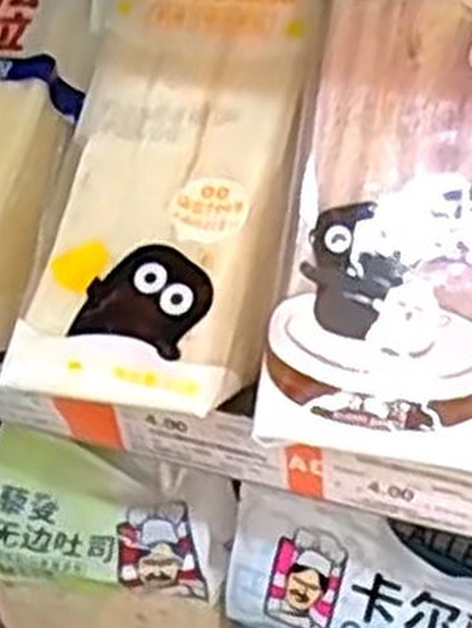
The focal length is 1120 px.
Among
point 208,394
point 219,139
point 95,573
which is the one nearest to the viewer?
point 208,394

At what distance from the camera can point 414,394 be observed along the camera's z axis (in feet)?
0.91

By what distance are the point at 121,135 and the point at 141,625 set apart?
22.3 centimetres

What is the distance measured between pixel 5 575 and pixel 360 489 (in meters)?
0.20

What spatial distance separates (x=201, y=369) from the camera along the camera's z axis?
28.5 centimetres

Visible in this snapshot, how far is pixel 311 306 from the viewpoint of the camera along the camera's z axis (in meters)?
0.29

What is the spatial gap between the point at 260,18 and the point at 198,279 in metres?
0.08

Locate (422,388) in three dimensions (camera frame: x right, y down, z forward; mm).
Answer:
(46, 19, 277)

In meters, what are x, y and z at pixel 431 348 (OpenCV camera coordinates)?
(0.048, 0.009, 0.278)

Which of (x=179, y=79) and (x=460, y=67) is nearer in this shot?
(x=460, y=67)

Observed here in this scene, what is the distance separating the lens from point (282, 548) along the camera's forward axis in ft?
1.36

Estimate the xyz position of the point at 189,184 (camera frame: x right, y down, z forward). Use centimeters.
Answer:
(-1.3, -3.5, 30.8)

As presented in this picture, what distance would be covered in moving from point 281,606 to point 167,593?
0.05 meters

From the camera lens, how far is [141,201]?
12.15 inches

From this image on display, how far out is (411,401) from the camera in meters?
0.28

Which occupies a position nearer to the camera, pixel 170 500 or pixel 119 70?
pixel 119 70

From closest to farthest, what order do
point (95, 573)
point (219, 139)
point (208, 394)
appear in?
point (208, 394) → point (219, 139) → point (95, 573)

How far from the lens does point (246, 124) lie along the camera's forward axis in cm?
31.2

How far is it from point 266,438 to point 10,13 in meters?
0.16

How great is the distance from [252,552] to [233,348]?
6.00 inches

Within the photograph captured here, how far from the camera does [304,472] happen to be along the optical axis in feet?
1.02

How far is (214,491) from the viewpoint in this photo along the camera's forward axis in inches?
17.03

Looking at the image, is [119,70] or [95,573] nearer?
[119,70]
